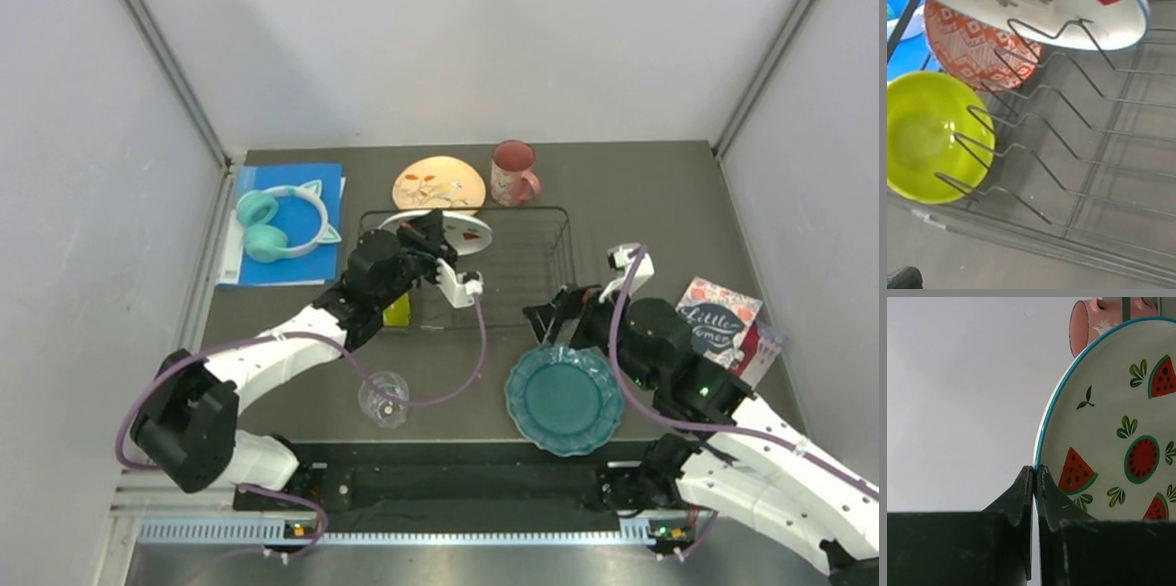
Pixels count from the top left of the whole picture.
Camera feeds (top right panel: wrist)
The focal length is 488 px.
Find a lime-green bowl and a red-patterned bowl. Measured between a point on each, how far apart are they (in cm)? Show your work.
Lime-green bowl: pixel (921, 136), depth ~ 42.8 cm
Red-patterned bowl: pixel (979, 44), depth ~ 45.4 cm
Difference in the image plane ~ 10.2 cm
Depth difference = 45.4 - 42.8 = 2.6 cm
Total distance = sqrt(difference in the image plane**2 + depth difference**2) = sqrt(10.2**2 + 2.6**2) = 10.5 cm
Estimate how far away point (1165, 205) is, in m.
0.388
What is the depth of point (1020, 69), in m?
0.467
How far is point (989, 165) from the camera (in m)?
0.444
